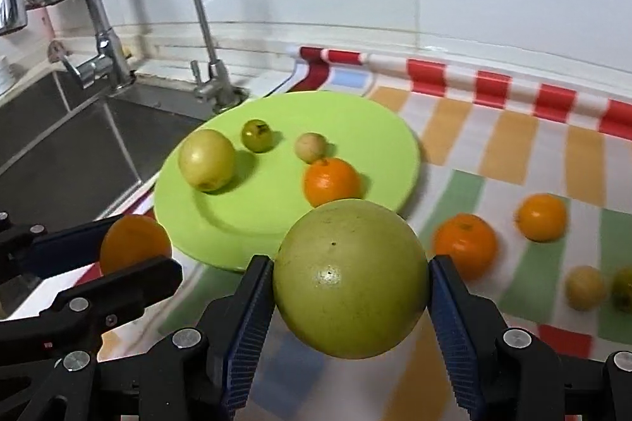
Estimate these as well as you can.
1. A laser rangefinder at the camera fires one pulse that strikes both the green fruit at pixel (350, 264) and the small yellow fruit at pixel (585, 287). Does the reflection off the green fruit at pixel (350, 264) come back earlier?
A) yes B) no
A) yes
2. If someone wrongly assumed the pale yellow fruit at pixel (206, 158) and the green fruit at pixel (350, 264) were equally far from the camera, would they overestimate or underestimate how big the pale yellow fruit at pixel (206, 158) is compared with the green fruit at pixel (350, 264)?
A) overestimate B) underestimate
B) underestimate
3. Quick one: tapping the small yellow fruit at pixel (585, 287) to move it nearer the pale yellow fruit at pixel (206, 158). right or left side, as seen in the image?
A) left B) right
B) right
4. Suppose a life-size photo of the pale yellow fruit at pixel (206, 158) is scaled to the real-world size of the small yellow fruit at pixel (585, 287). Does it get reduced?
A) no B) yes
B) yes
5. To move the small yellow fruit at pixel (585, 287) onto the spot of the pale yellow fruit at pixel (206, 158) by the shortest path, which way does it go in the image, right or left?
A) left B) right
A) left
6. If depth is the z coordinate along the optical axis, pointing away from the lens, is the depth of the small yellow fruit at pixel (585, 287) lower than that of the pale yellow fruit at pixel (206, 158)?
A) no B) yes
B) yes
